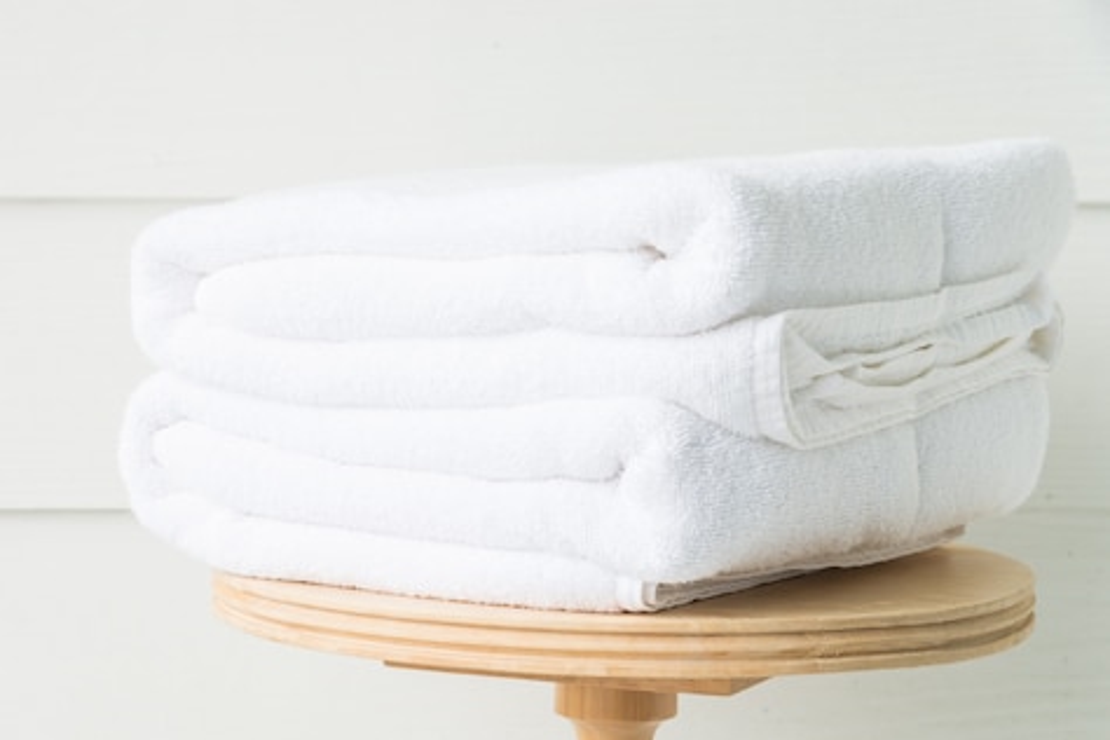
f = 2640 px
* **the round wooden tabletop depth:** 990 mm
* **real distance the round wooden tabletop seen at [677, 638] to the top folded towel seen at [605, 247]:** 152 mm
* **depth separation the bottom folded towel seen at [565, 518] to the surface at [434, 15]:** 378 mm
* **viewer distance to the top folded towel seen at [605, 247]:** 1010 mm
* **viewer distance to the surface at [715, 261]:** 971 mm
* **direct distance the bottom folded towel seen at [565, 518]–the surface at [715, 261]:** 119 mm
